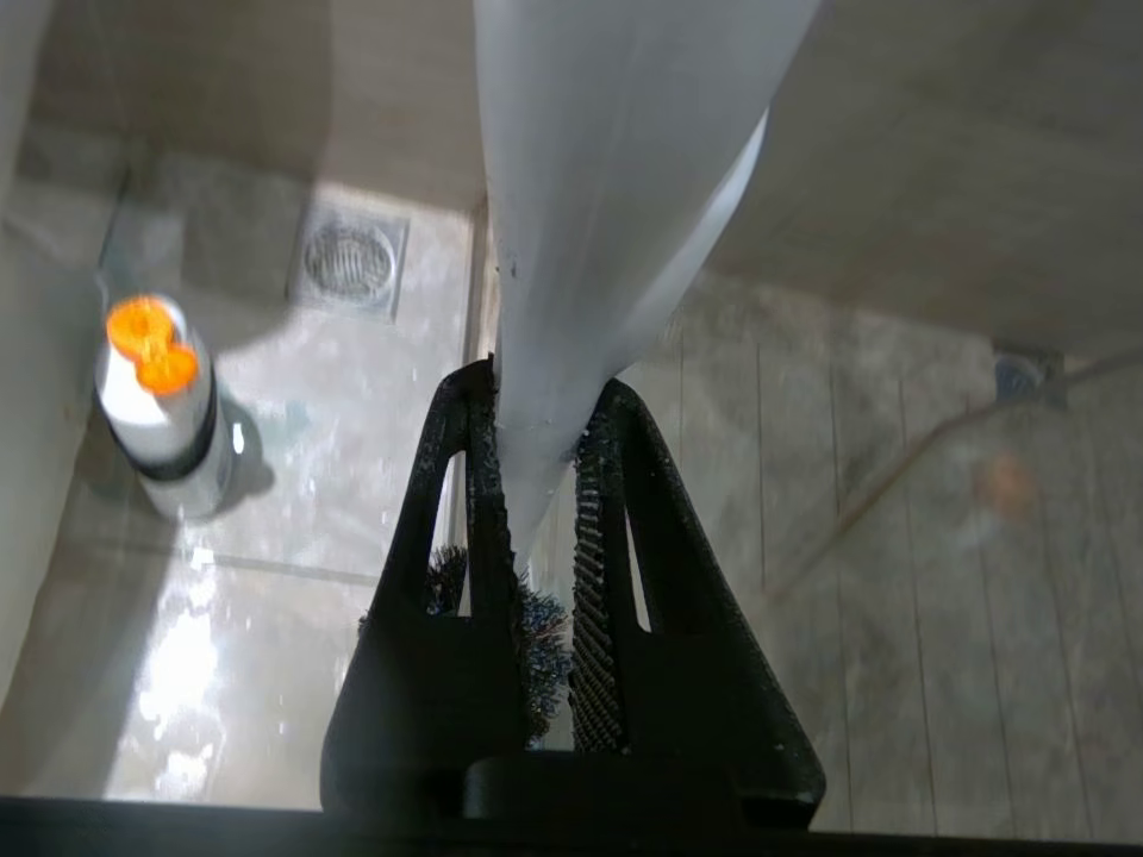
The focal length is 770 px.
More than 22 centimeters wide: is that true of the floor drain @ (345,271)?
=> No.
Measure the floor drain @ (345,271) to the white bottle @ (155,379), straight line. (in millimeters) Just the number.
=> 361
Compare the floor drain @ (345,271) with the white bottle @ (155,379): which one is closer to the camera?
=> white bottle
